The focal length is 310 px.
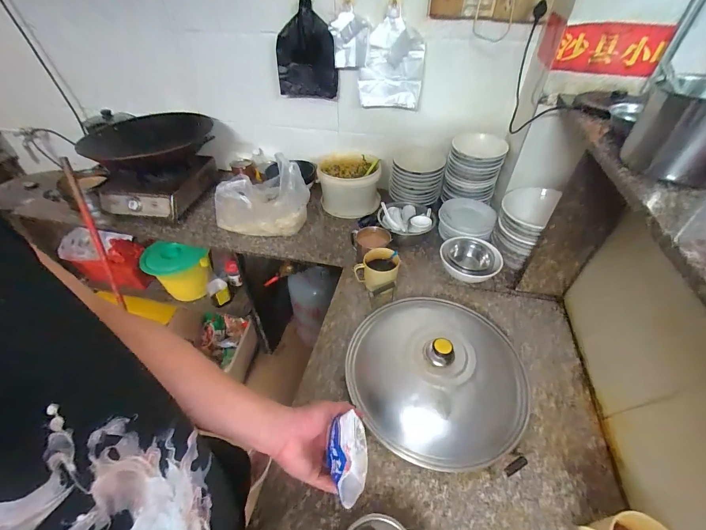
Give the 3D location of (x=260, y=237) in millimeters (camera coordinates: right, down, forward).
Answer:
(-324, -96, 1085)

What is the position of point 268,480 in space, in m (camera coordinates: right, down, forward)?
(-0.156, 0.395, 0.569)

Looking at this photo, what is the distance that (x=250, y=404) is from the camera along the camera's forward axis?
42.8cm

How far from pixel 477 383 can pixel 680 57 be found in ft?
2.744

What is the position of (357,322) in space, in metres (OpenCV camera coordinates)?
(0.011, 0.151, 0.807)

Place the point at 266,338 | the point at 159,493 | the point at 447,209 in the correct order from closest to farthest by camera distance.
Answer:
the point at 159,493
the point at 447,209
the point at 266,338

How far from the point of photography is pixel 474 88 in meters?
1.017

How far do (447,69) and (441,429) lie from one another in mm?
974

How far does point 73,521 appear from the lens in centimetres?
20.1

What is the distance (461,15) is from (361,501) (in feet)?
3.818

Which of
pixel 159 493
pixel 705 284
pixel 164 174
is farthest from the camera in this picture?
pixel 164 174

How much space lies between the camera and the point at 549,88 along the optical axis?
2.586 feet

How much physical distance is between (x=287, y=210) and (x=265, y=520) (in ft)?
2.450

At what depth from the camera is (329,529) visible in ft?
1.702

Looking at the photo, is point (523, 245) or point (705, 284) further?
point (523, 245)

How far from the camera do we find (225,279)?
141.3cm

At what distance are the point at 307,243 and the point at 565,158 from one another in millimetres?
925

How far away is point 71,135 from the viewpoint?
145.7 cm

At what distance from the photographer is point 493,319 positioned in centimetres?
82.2

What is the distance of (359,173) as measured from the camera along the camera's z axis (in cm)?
121.0

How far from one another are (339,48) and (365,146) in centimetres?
35.7

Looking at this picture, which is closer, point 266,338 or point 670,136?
point 670,136

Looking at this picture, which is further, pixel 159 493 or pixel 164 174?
pixel 164 174
